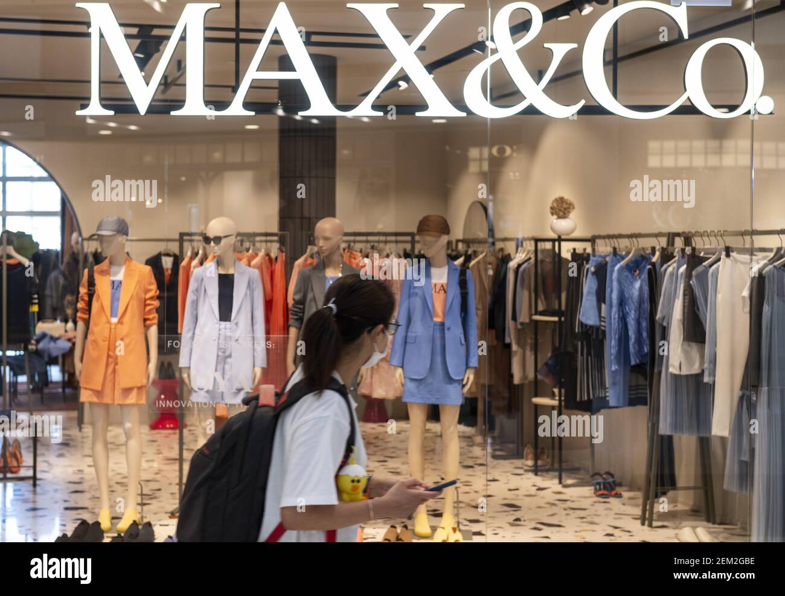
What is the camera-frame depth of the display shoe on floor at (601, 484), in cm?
478.9
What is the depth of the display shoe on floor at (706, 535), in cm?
469.1
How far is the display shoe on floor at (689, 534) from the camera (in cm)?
466.8
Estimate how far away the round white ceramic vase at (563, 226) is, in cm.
478.1
